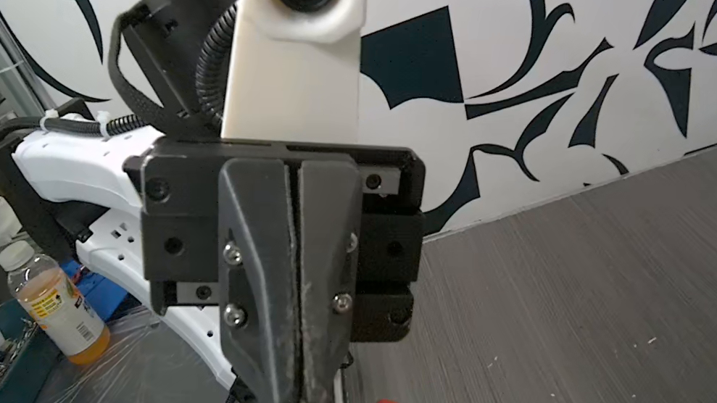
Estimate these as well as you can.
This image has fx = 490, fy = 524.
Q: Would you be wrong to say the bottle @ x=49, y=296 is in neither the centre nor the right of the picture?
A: No
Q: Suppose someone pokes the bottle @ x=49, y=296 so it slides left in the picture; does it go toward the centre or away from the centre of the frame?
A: Away from the centre
